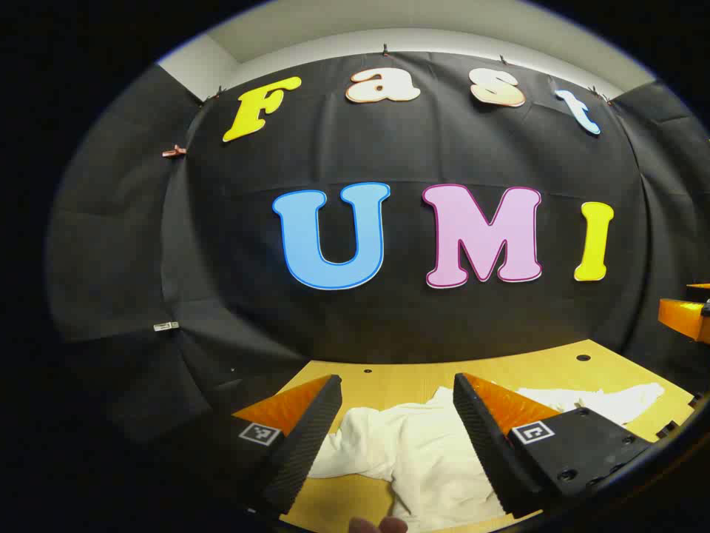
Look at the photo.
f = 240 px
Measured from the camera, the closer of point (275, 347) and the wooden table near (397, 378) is the wooden table near (397, 378).
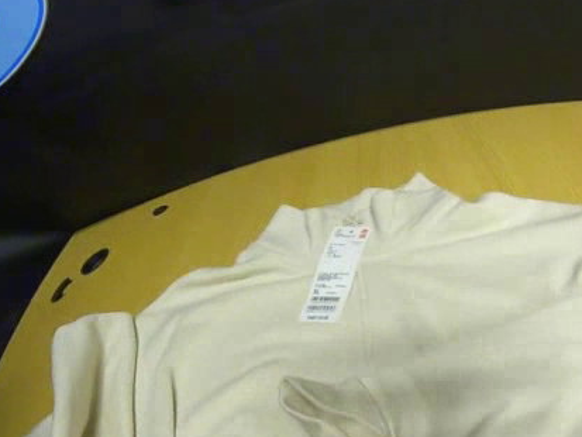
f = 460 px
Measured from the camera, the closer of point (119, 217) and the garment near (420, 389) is the garment near (420, 389).
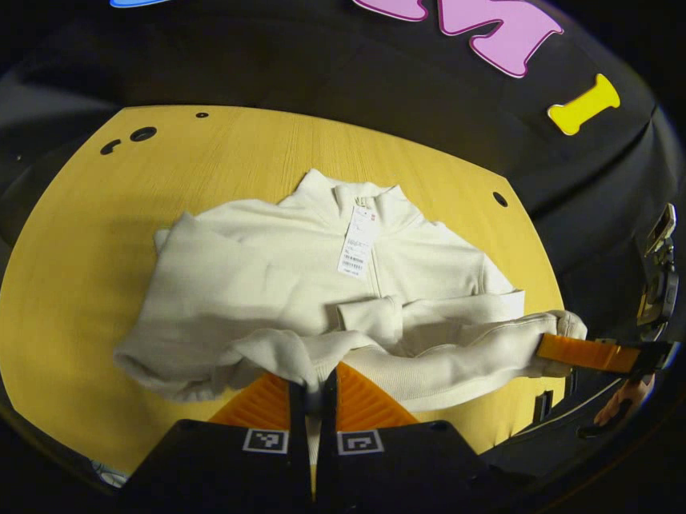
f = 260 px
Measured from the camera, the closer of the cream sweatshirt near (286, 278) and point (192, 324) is point (192, 324).
